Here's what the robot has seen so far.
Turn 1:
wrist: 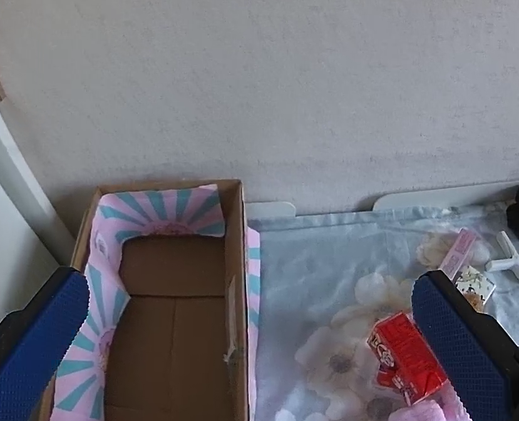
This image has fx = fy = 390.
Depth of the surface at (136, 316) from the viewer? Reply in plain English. 41.2 cm from the camera.
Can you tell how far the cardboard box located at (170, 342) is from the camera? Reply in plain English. Its depth is about 39.4 cm.
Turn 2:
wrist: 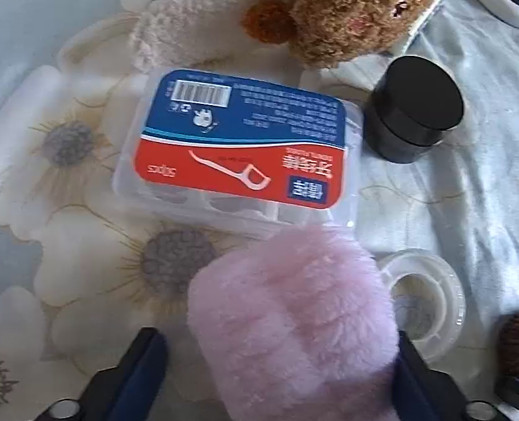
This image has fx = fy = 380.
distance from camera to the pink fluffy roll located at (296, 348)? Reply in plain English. 9.6 cm, roughly.
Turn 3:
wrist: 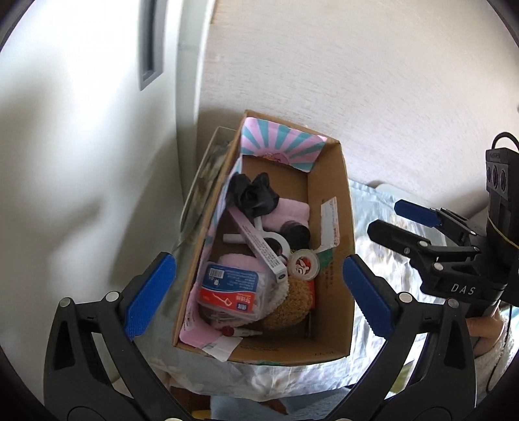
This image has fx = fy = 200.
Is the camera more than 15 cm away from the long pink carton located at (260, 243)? Yep
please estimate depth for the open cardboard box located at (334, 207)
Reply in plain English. Looks like 26.5 cm.
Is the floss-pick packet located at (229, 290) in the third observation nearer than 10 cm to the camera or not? Nope
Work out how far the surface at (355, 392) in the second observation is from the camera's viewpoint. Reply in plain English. Close to 9.3 cm.
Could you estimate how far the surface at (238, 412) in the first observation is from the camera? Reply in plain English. Depth: 30.9 cm.
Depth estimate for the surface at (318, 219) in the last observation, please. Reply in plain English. Looks like 29.5 cm.
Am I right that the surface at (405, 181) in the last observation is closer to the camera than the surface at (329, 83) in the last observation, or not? Nope
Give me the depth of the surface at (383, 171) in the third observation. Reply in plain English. Estimated at 39.0 cm.
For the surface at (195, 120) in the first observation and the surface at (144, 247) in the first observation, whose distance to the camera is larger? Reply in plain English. The surface at (144, 247) in the first observation is the more distant one.
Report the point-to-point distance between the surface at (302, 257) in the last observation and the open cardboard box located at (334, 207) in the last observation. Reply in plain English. I get 8.2 cm.
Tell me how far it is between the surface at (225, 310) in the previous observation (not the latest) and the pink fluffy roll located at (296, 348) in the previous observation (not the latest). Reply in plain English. Close to 2.2 cm.
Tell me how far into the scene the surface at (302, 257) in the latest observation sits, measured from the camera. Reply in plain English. It's about 25.9 cm away.
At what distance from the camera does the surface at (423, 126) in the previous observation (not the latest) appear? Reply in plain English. Roughly 13.2 cm from the viewpoint.
